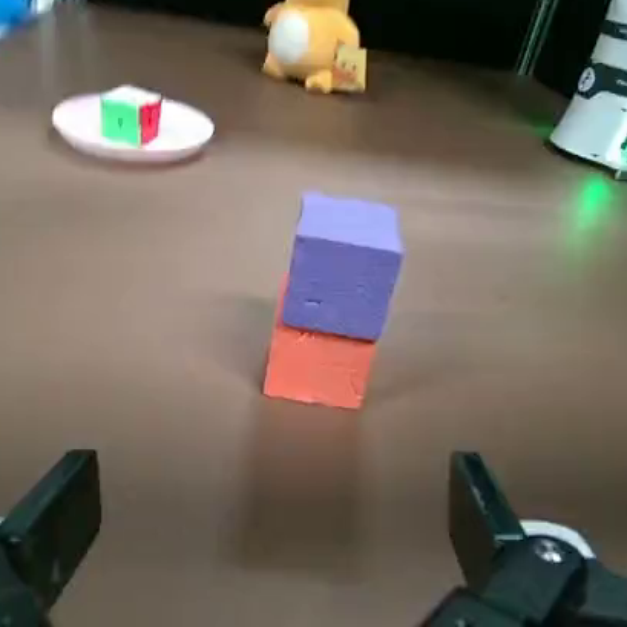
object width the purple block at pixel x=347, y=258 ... 0.059 metres
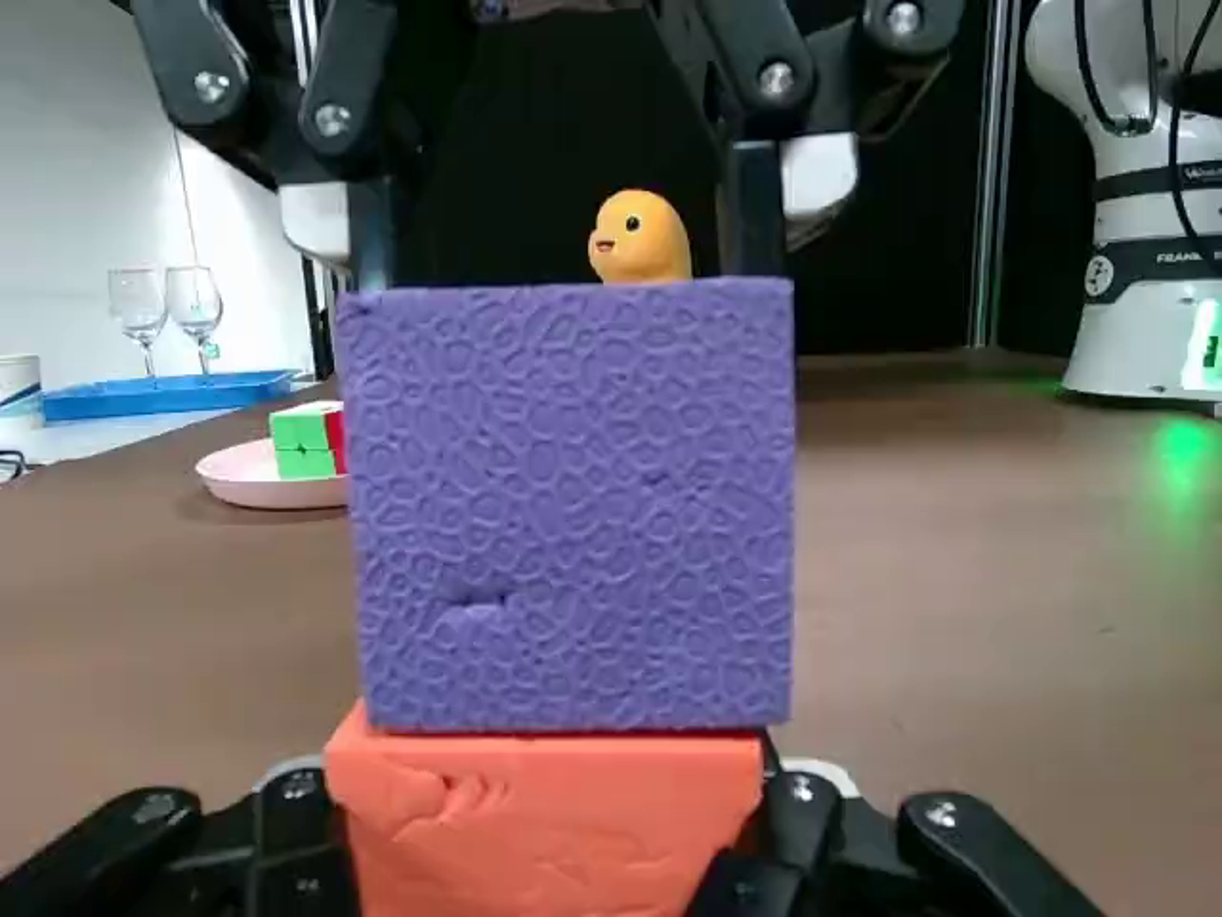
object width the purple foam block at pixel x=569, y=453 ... 0.057 metres
